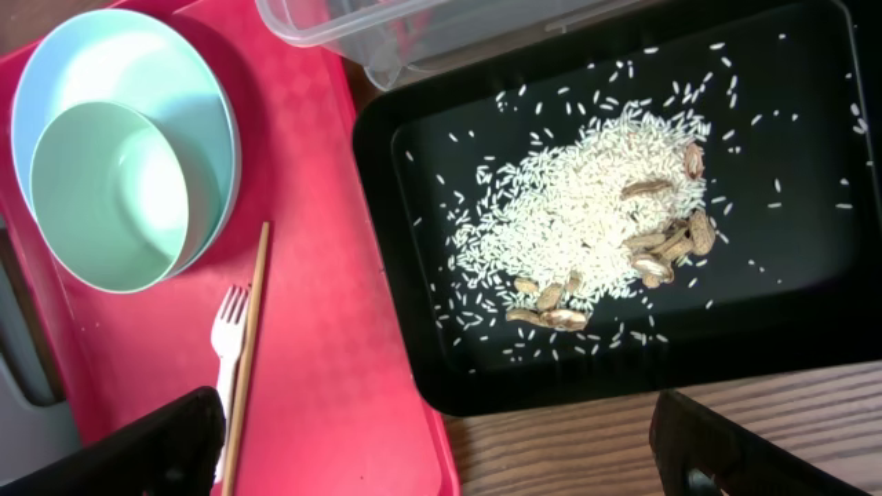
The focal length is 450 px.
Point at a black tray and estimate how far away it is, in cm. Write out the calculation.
Position in the image: (794, 324)
Opposite edges: (377, 235), (867, 166)
Apparent size = sqrt((867 - 377)**2 + (235 - 166)**2) = 495 px
True size ~ 26.0 cm
Depth = focal length * true size / apparent size = 450 * 26.0 / 495 = 23.6 cm
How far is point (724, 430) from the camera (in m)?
0.073
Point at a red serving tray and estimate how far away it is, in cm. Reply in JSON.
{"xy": [345, 431], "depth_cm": 31.6}
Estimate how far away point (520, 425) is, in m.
0.289
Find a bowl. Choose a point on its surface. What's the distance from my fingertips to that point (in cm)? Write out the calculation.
Where the fingertips would meet: at (435, 411), depth ~ 9.5 cm
Bowl: at (124, 214), depth ~ 32.4 cm
Forward = object depth - fingertip depth = 32.4 - 9.5 = 22.9 cm
Right of the fingertips ~ -22.8 cm
Down from the fingertips ~ -5.9 cm
Straight-line distance = sqrt(forward**2 + right**2 + down**2) = sqrt(22.9**2 + (-22.8)**2 + (-5.9)**2) = 32.8 cm
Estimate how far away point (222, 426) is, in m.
0.097
